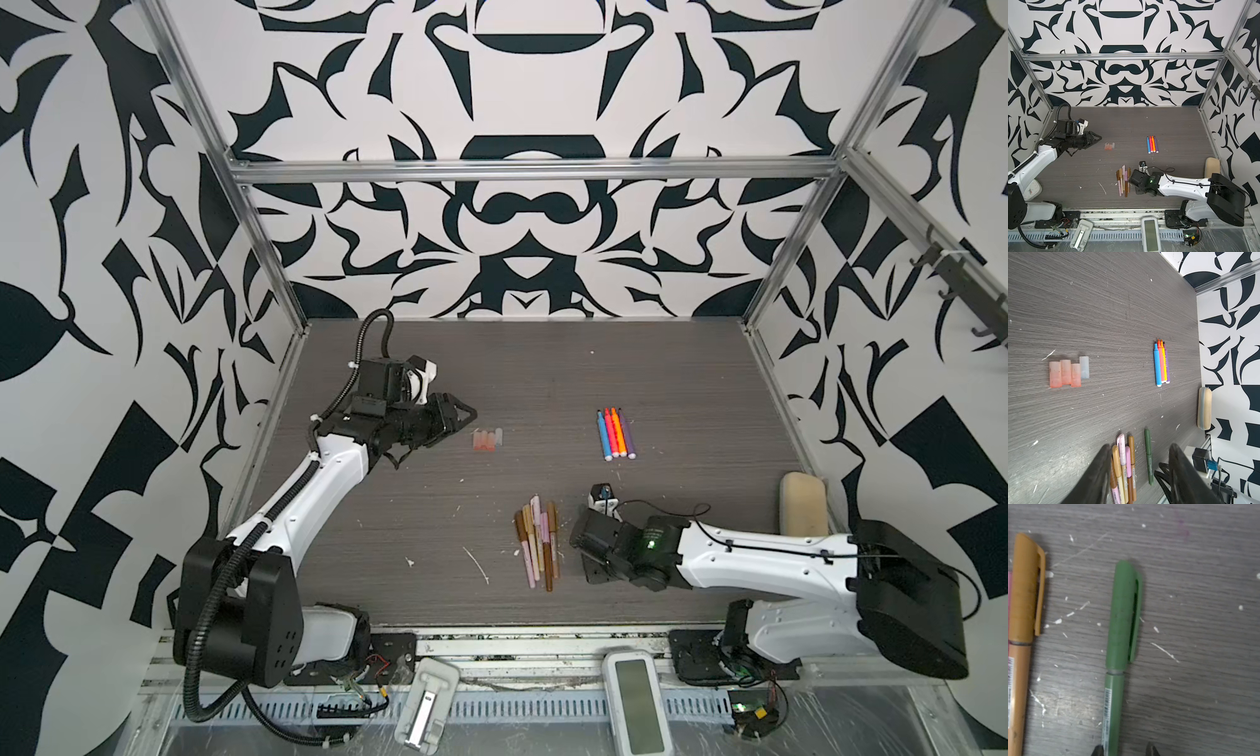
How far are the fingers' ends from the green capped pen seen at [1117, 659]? 4.8 centimetres
